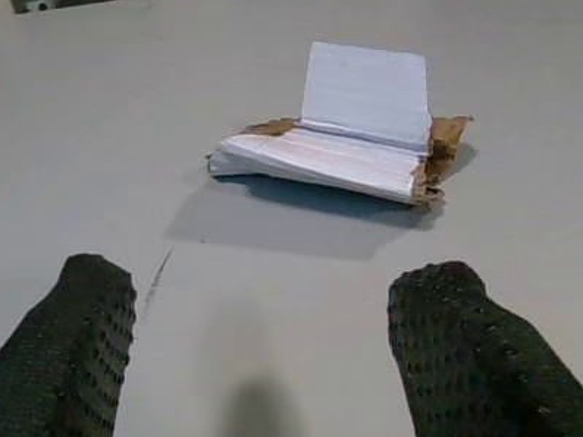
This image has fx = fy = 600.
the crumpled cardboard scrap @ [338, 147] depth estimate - 24.1 cm
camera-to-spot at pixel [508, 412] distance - 6.9 cm
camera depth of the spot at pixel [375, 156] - 23.9 cm
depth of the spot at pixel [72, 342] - 7.0 cm
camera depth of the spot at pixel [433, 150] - 24.8 cm
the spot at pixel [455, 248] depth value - 21.3 cm
